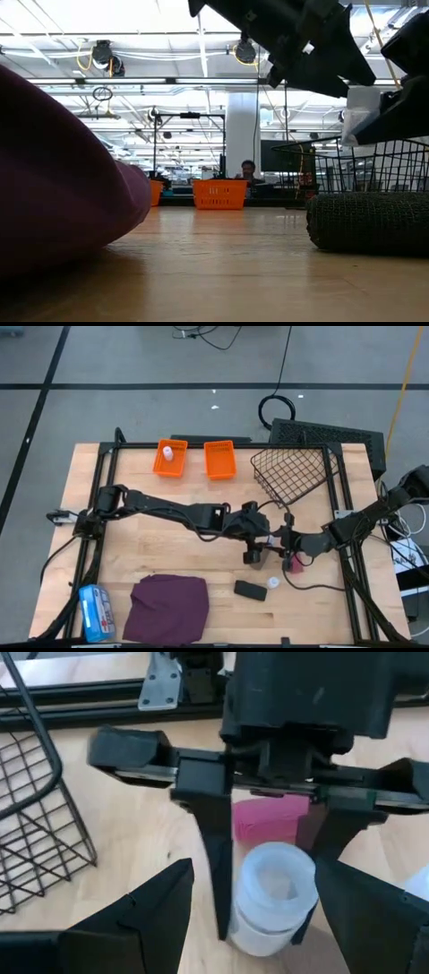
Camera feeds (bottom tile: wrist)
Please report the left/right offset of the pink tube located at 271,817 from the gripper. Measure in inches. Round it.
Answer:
Right by 1 in.
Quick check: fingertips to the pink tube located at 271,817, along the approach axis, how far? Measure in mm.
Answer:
About 136 mm.
